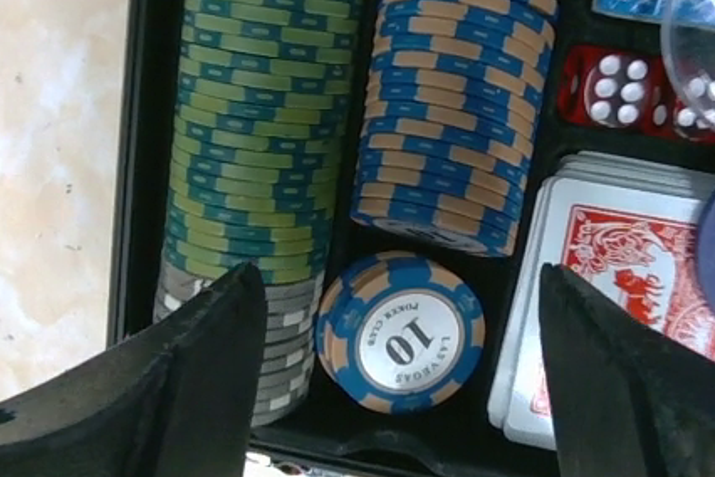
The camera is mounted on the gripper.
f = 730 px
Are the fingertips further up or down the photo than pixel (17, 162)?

Down

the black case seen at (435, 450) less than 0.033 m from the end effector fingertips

No

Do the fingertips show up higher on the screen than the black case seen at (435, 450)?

Yes

